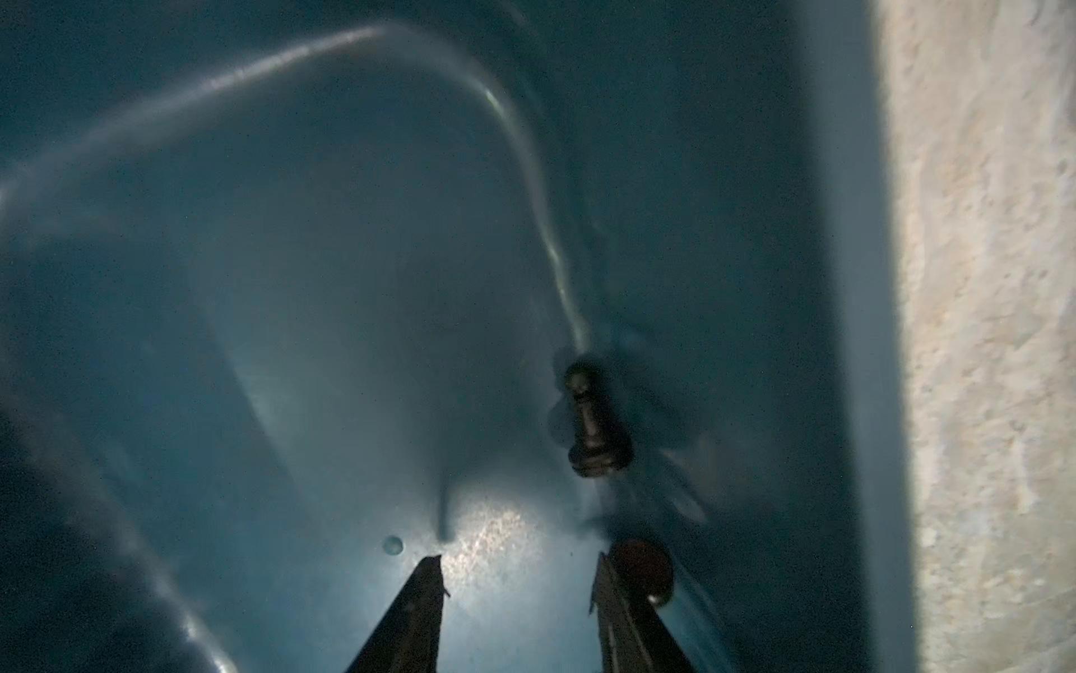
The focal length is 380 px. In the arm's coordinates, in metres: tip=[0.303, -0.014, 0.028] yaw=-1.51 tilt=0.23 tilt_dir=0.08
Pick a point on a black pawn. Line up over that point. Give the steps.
Black pawn: at (594, 424)
Where the gripper would land: (514, 540)
Gap right in the image ≈ 0.020 m
Gap up in the image ≈ 0.035 m
Image right, in the arm's axes = (cos(yaw), sin(yaw)) = (cos(-1.51), sin(-1.51)) = (0.061, -0.998)
Image up, in the arm's axes = (-sin(yaw), cos(yaw)) = (0.998, 0.061)
Move = gap right × image right + gap up × image up = 0.020 × (0.061, -0.998) + 0.035 × (0.998, 0.061) = (0.036, -0.018) m
Target = tip + move = (0.303, -0.014) + (0.036, -0.018) = (0.339, -0.032) m
Distance to move = √(0.036² + (-0.018)²) = 0.040 m
Lined up already (within 0.02 m)? 0.040 ≥ 0.02, so no
